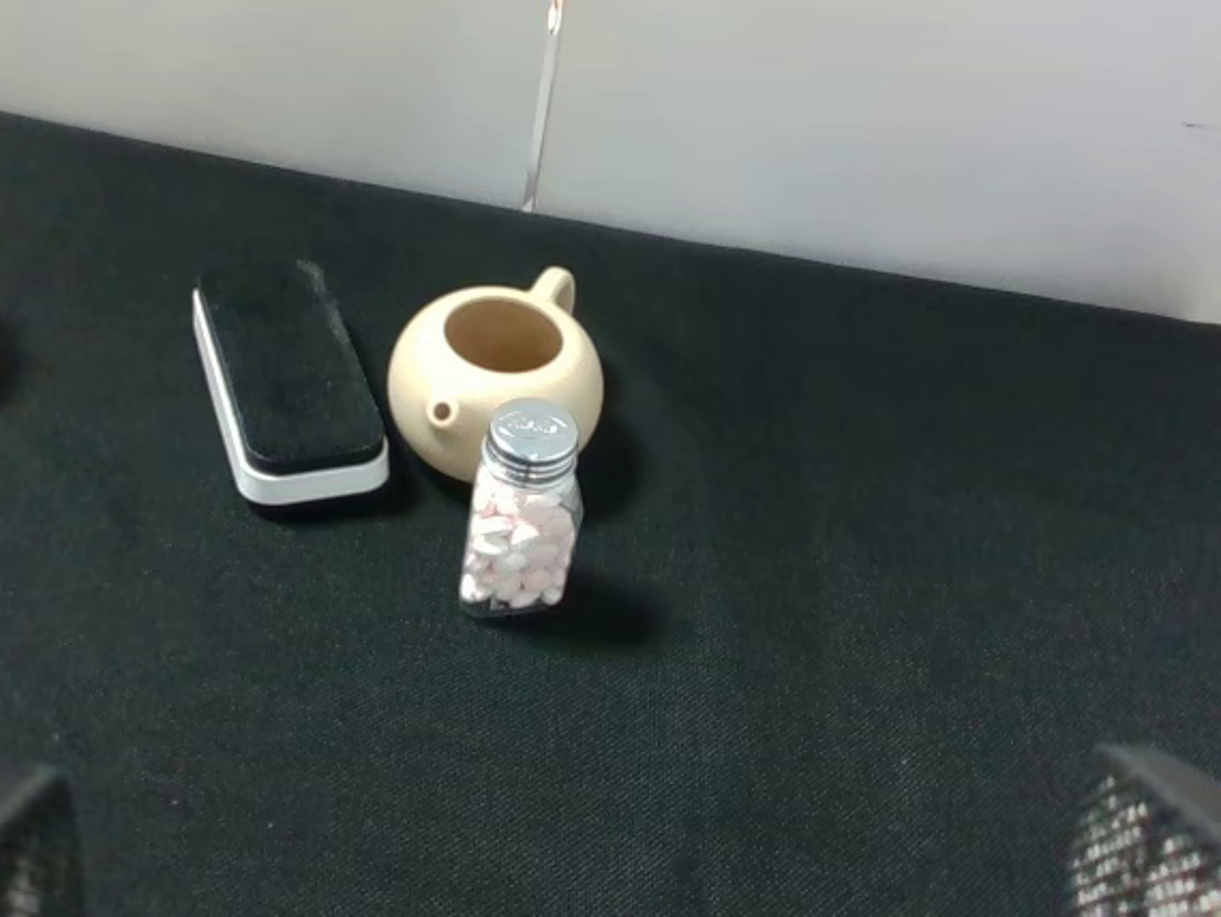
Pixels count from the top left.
(1) I'm about to grab the small bottle. How wide is it, in millimeters?
Solution: 40 millimeters
